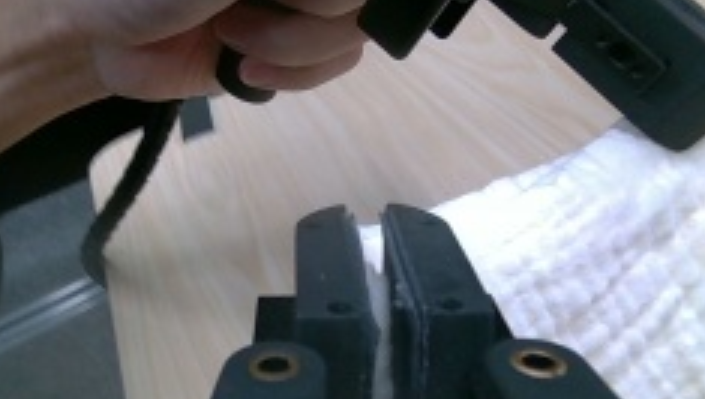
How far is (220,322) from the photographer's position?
11.22 inches

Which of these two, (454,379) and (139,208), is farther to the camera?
(139,208)

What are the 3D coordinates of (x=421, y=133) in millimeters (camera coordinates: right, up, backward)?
(36, 35, -350)

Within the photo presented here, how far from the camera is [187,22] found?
19.4 cm

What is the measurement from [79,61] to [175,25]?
0.04 meters

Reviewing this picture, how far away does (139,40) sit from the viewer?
0.20m

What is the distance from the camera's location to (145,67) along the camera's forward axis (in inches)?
8.46

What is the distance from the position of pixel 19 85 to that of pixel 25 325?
129.1 centimetres

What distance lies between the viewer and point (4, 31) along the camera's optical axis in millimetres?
210

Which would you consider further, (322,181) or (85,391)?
(85,391)

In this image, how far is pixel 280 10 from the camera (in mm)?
203

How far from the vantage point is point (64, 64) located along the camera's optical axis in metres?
0.22

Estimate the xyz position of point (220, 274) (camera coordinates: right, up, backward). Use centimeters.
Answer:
(-6.3, -3.6, -30.7)

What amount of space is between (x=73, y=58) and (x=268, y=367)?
18.1 cm

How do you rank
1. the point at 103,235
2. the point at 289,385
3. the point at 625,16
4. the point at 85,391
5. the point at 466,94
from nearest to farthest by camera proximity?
the point at 289,385, the point at 625,16, the point at 103,235, the point at 466,94, the point at 85,391

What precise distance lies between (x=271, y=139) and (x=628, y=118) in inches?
9.83

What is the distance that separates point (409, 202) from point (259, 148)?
10.7cm

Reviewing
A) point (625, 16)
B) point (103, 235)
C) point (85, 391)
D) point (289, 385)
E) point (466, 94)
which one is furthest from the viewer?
point (85, 391)

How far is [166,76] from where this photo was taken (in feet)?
0.72

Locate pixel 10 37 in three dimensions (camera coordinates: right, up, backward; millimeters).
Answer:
(-114, 54, -211)

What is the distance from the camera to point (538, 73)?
363mm

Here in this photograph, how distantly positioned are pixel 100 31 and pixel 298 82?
0.216ft

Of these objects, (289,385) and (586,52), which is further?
(586,52)
